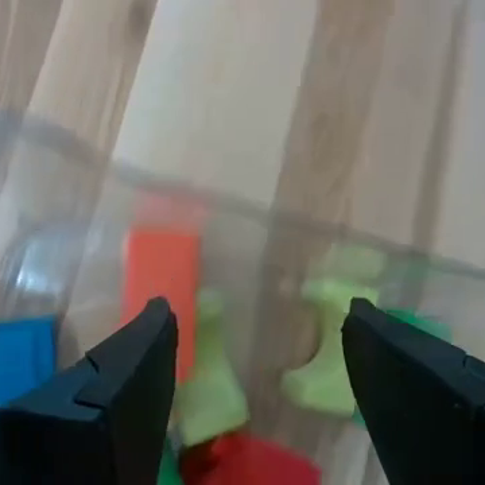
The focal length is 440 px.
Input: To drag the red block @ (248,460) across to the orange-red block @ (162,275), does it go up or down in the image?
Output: up
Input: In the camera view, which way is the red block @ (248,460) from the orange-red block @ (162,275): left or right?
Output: right
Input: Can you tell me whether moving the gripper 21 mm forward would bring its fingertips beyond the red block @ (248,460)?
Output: no
